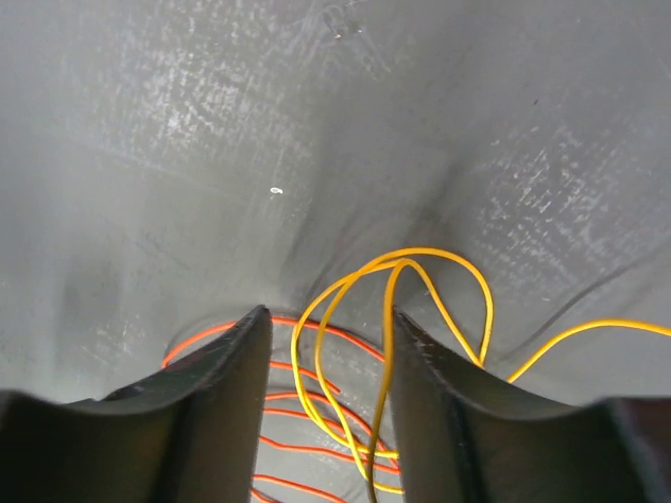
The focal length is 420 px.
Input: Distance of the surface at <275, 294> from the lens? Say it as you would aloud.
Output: Sixteen centimetres
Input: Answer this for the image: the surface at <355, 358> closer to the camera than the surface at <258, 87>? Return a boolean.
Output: False
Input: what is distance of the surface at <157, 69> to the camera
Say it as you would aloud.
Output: Thirteen centimetres
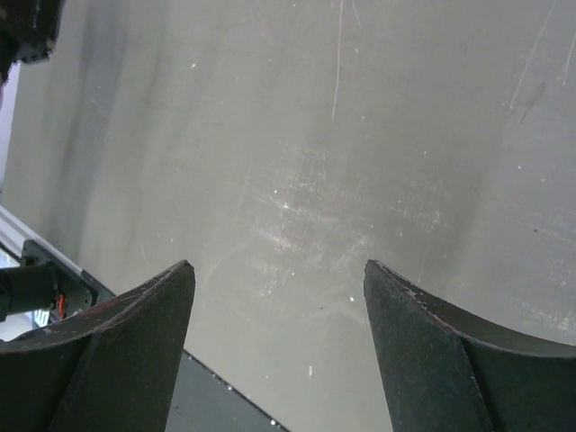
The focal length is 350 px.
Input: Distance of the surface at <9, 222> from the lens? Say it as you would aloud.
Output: Fifty-nine centimetres
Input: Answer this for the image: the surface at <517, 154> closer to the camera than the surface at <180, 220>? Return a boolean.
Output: True
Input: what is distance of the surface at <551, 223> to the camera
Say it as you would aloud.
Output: Twenty-one centimetres
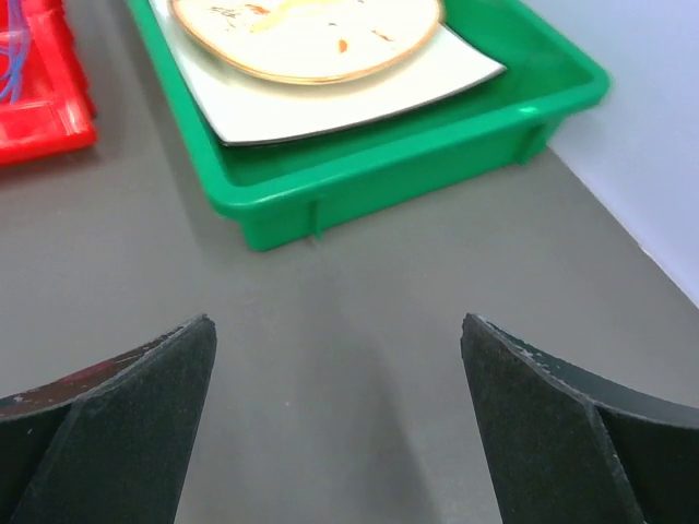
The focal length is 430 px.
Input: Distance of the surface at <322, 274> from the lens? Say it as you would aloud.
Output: Twenty-four centimetres
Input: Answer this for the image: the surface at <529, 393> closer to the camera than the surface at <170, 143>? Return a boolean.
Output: True
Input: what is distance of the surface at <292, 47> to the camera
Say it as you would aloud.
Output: Thirty-one centimetres
